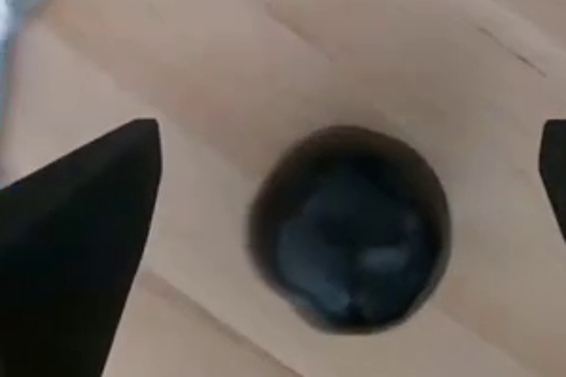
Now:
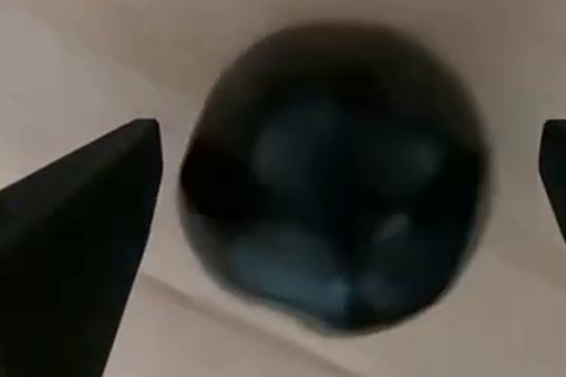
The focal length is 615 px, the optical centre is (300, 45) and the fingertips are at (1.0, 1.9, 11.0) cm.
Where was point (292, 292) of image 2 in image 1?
[315, 289]
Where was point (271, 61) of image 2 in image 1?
[320, 150]
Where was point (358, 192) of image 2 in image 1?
[363, 225]
